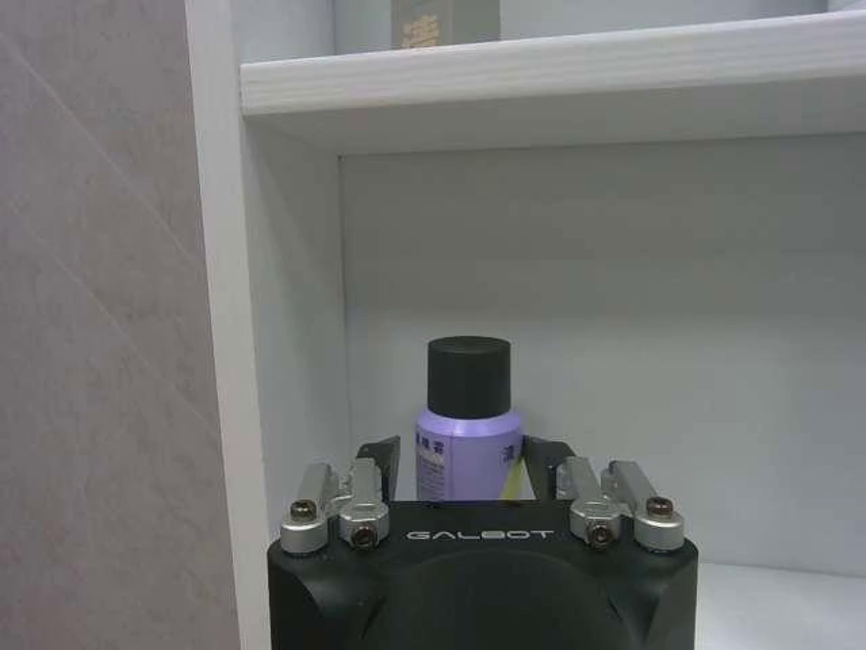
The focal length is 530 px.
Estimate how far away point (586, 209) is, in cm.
25.6
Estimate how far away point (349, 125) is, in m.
0.20
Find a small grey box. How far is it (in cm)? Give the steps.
Location: (422, 23)
Edge pixels: (393, 24), (499, 24)
Span in pixels = 499 − 393 = 106 px
Real span ≈ 4.3 cm
Depth = focal length × real span ÷ span in pixels = 530 × 4.3 ÷ 106 = 21.5 cm
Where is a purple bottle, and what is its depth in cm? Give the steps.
Location: (467, 429)
Edge pixels: (418, 418), (520, 418)
Span in pixels = 520 − 418 = 102 px
Real span ≈ 4.1 cm
Depth = focal length × real span ÷ span in pixels = 530 × 4.1 ÷ 102 = 21.3 cm
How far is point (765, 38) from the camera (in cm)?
14.7
